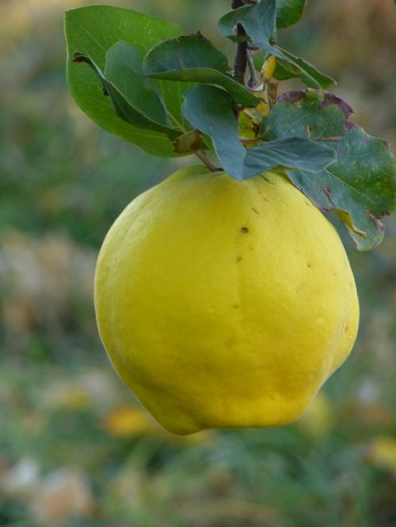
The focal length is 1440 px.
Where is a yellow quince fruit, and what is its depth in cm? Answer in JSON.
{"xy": [223, 300], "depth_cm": 46.8}
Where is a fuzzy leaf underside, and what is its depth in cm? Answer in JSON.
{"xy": [231, 148], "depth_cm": 46.1}
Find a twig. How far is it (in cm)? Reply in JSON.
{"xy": [251, 70], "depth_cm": 49.6}
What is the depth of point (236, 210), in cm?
48.2
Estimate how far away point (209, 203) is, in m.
0.483
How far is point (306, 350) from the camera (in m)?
0.486
